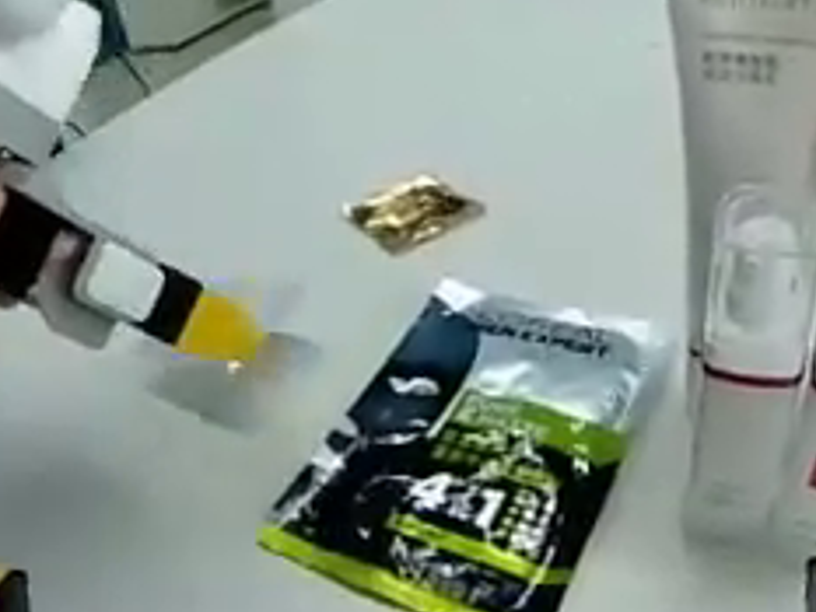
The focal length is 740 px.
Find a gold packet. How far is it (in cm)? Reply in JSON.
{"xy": [411, 211], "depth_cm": 43.2}
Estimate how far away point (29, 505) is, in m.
0.28
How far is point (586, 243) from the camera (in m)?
0.37
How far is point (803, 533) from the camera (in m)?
0.19
